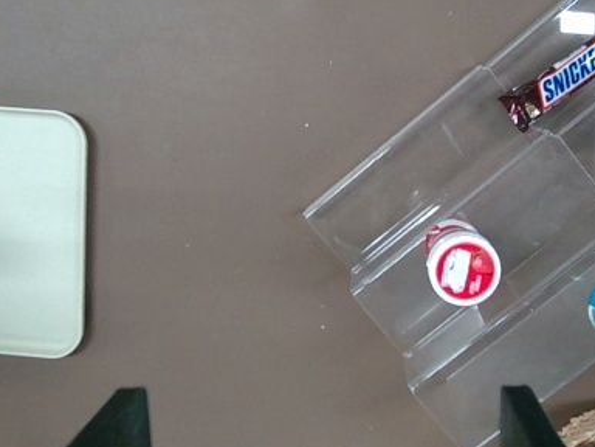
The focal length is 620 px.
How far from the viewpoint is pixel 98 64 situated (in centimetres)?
62.5

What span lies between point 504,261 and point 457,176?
96 millimetres

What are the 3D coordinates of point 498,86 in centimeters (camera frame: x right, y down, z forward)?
(19.1, -13.1, 56.4)

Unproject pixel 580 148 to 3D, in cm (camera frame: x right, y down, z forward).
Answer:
(27.2, -7.2, 56.3)

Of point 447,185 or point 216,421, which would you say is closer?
point 447,185

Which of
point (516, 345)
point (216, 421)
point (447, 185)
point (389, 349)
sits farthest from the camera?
point (216, 421)

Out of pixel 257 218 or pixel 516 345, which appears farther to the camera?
pixel 257 218

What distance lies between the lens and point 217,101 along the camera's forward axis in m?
0.614

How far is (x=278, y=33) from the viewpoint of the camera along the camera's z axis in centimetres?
59.1

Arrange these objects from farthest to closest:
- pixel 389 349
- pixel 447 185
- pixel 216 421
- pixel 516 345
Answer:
pixel 216 421, pixel 389 349, pixel 447 185, pixel 516 345

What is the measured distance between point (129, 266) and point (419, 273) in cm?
29.8

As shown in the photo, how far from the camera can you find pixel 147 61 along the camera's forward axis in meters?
0.616

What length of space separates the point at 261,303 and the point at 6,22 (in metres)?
0.374

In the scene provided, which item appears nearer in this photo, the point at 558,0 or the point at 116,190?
the point at 558,0

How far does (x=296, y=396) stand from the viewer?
0.662 meters

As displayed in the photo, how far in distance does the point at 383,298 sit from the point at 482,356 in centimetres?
11.2

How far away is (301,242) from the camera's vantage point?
0.629 meters

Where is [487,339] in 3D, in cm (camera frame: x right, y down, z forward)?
(16.2, 9.9, 52.0)

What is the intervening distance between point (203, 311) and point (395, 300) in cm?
20.3

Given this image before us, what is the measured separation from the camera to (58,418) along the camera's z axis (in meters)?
0.712

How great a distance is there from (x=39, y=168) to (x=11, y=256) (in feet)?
0.323

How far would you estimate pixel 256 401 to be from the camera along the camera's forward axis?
670 mm

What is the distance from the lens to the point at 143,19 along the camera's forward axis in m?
0.609
